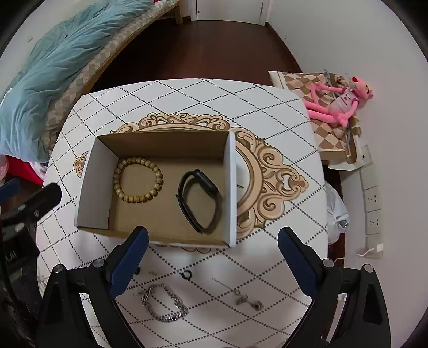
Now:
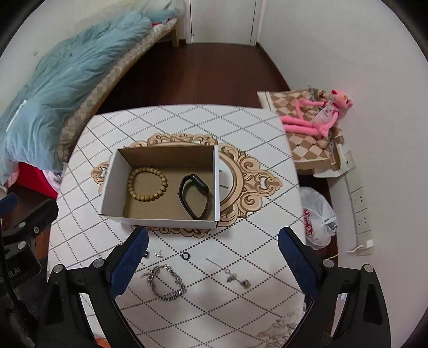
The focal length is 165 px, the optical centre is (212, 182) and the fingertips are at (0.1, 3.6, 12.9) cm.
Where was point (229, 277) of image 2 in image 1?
[239, 298]
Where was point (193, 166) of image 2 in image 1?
[198, 157]
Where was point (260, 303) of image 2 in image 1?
[271, 324]
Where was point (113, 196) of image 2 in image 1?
[92, 197]
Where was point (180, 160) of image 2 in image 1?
[181, 149]
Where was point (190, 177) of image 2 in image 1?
[193, 174]
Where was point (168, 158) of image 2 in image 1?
[164, 147]
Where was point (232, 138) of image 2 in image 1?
[247, 121]
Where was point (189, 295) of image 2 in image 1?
[191, 317]
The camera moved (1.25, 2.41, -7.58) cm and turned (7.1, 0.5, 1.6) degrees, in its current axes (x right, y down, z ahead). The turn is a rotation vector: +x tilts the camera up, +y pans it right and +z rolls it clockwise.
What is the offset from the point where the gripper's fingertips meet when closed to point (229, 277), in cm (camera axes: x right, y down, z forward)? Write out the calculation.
Match in image 1: (239, 298)
Lens distortion: too large to triangulate
Depth by eye ≈ 23.6 cm
Right of the camera ≈ 2.8 cm
Down from the camera ≈ 15.5 cm
Offset = (right, down, depth) - fingertips = (2.8, 15.5, 23.6) - (0.1, 3.6, 12.9) = (2.7, 11.9, 10.7) cm
Between the fingers? no
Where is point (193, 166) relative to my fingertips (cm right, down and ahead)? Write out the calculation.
Match in image 1: (198, 157)
Lens distortion: small
With the camera's turn undone = (198, 157) rotated by (-7.1, -0.5, -1.6) degrees = (196, 178)
Disparity in y = 178 - 166 = 12 px
Pixels from centre = 178 - 182 = -4 px
Depth = (focal length · move down - pixels from centre · move ahead) / disparity = (165 · 2.41 - (-4) · (-7.58)) / 12 = (397.65 - 30.32) / 12 = 367.33 / 12 = 30.6 cm
Right of the camera ≈ -3.6 cm
Down from the camera ≈ -2.8 cm
Offset = (right, down, depth) - fingertips = (-3.6, -2.8, 30.6) - (0.1, 3.6, 12.9) = (-3.7, -6.4, 17.7) cm
Between the fingers? no
